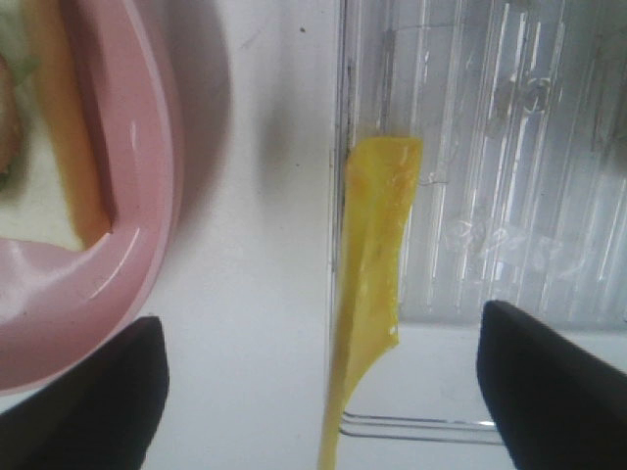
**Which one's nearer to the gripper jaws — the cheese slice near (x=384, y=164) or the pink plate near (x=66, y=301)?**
The cheese slice

